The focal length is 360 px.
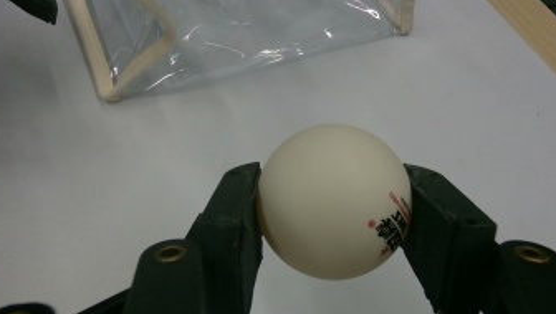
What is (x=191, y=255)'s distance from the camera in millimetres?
66

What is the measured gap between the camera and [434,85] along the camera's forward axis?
283 millimetres

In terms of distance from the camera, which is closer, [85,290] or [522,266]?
[522,266]

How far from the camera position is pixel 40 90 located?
0.816 feet

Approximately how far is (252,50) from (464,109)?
171 mm

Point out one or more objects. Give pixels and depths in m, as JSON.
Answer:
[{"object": "white ball", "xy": [331, 202], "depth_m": 0.074}]

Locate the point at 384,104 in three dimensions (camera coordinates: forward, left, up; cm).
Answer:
(26.8, -8.1, 3.9)

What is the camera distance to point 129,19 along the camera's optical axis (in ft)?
0.937

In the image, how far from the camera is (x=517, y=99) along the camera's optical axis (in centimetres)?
28.4

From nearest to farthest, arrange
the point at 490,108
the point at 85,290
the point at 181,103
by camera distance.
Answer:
the point at 85,290 < the point at 181,103 < the point at 490,108

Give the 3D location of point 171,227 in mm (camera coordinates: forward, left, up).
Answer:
(210, 61, -41)

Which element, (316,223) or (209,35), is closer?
(316,223)

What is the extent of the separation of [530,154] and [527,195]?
0.037 meters

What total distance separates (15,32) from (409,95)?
29.1 centimetres

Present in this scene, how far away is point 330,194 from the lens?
75mm

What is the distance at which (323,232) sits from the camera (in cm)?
7.4

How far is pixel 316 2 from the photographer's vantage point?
31.6cm

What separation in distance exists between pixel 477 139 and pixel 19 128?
12.25 inches
